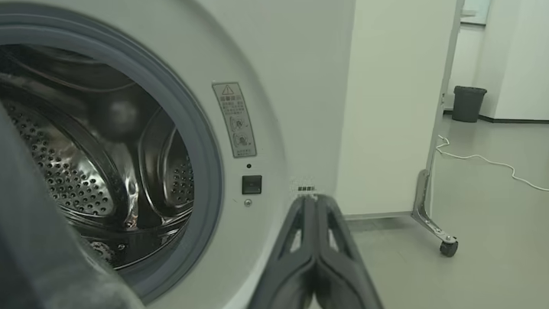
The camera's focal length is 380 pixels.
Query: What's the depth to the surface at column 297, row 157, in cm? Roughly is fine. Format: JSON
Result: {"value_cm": 39}
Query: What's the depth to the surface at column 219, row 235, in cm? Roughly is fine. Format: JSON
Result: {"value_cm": 42}
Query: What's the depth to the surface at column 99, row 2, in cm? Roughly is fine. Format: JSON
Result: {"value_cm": 33}
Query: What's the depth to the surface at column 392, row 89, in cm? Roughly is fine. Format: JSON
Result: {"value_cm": 109}
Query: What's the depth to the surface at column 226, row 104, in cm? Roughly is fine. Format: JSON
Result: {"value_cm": 37}
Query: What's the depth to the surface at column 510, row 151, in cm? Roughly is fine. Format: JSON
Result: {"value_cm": 229}
